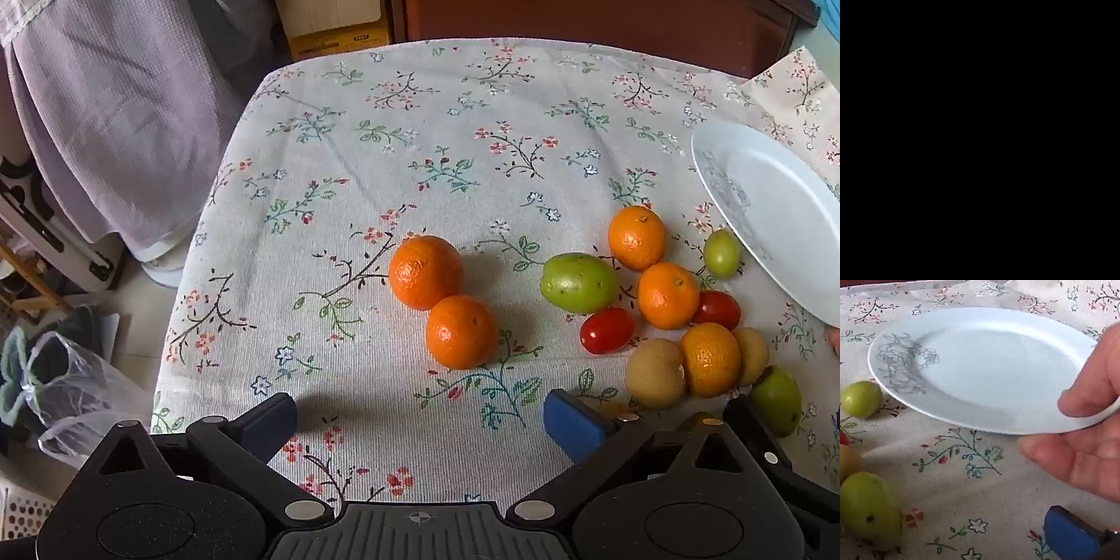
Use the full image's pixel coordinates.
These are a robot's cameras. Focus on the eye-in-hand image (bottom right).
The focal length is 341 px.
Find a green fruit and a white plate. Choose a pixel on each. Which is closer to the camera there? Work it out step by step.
Green fruit: pixel (869, 511), depth ≈ 13.3 cm
White plate: pixel (982, 364), depth ≈ 26.2 cm
Depths: 13.3 < 26.2
Closer to the camera: green fruit
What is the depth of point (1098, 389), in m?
0.140
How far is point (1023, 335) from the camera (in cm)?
29.2
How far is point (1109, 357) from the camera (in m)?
0.124
